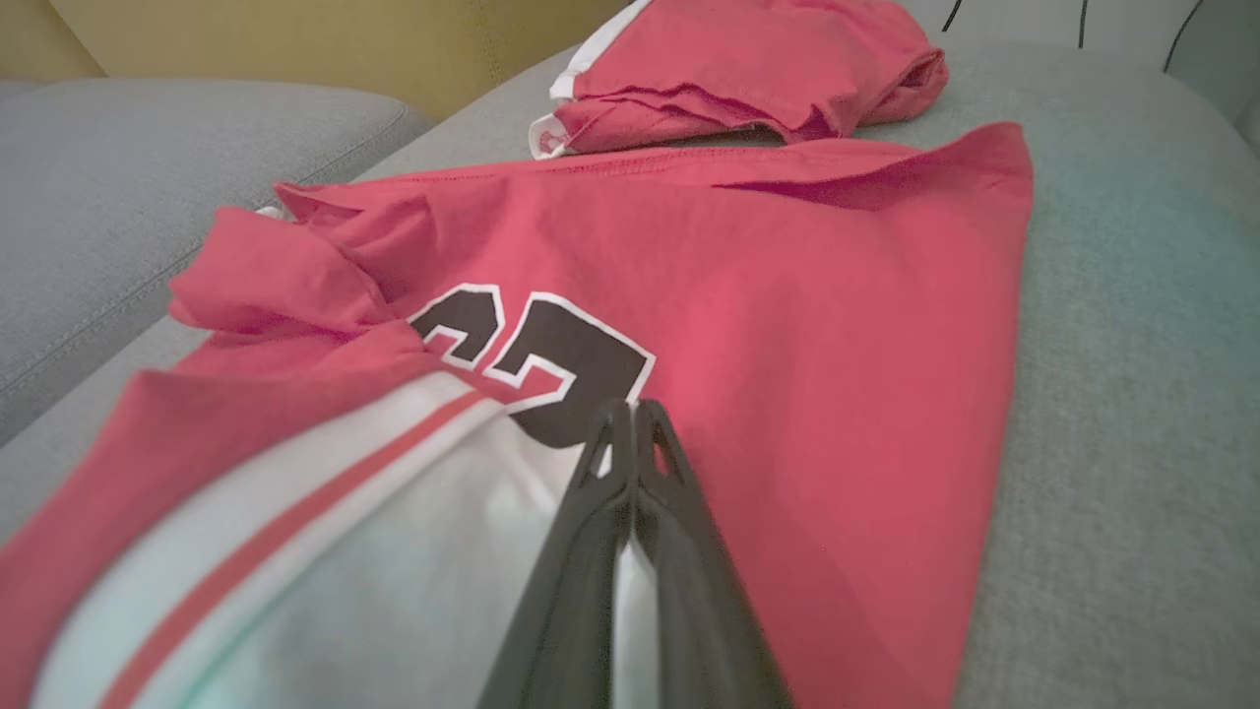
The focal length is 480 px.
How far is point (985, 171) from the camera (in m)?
0.173
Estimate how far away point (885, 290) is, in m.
0.146
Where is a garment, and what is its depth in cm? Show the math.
Position in the image: (807, 67)
Edges: (555, 81), (942, 58)
Span in the image = √((942 - 555)² + (81 - 58)²) = 388 px
Actual span ≈ 18.6 cm
Distance from the camera = focal length × actual span / span in the image = 480 × 18.6 / 388 = 23.0 cm
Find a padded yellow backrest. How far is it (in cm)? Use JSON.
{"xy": [426, 52], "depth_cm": 50.7}
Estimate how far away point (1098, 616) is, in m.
0.098
